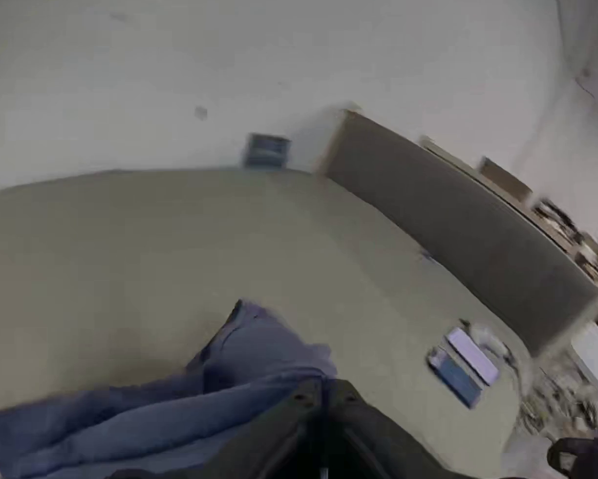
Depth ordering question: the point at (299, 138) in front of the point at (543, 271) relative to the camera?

No.

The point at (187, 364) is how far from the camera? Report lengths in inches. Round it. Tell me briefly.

I'd say 14 inches.

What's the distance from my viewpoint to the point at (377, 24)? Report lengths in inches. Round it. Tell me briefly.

It's about 38 inches away.

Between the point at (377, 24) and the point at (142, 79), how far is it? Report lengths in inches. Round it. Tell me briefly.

About 38 inches, straight-line.

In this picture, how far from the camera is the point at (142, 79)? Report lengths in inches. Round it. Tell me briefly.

It's 27 inches away.

